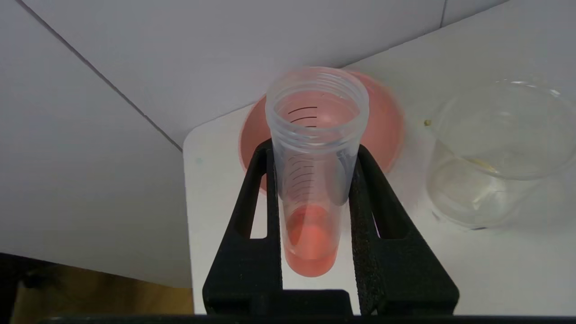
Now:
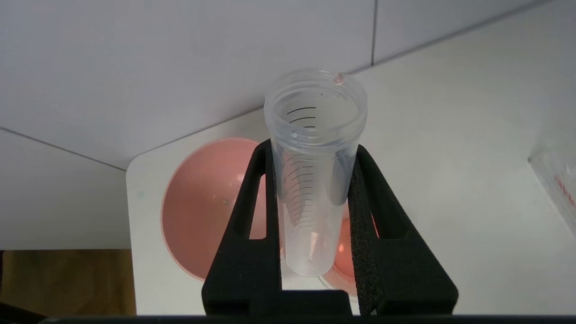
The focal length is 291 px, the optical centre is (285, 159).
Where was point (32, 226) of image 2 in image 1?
[70, 222]
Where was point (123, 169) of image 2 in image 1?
[178, 144]
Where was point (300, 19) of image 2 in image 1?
out of view
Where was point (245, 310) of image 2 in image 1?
on the gripper
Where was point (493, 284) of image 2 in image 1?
out of view
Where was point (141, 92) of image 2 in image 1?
[222, 23]
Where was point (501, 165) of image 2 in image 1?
out of view
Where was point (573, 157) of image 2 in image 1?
out of view
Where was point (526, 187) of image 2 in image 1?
out of view
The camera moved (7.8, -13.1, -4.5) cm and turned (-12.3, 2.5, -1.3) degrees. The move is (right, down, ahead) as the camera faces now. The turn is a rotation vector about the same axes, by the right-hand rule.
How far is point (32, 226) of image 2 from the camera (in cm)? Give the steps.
Same point in image 1: (70, 222)
Lens distortion: small
With the camera's turn undone = (70, 222) rotated by (12.3, -2.5, 1.3) degrees = (54, 155)
Parallax in y = 155 - 226 = -71 px
Pixels from centre = 155 - 159 = -4 px
Depth = (focal length · move down - pixels from centre · move ahead) / parallax = (291 · (-13.1) - (-4) · (-4.5)) / (-71) = (-3812.1 - 18) / (-71) = -3830.1 / (-71) = 53.9 cm
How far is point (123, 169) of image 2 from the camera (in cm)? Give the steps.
Same point in image 1: (178, 144)
Lens distortion: small
With the camera's turn undone = (178, 144) rotated by (12.3, -2.5, 1.3) degrees = (160, 76)
Parallax in y = 76 - 169 = -93 px
Pixels from centre = 76 - 159 = -83 px
Depth = (focal length · move down - pixels from centre · move ahead) / parallax = (291 · (-13.1) - (-83) · (-4.5)) / (-93) = (-3812.1 - 373.5) / (-93) = -4185.6 / (-93) = 45.0 cm
